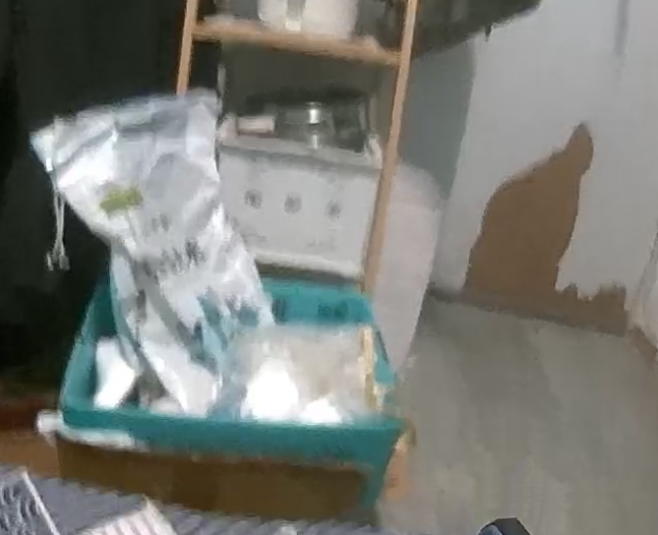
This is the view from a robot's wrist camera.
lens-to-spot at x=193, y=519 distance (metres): 0.414
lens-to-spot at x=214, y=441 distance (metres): 0.585
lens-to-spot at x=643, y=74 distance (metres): 1.531
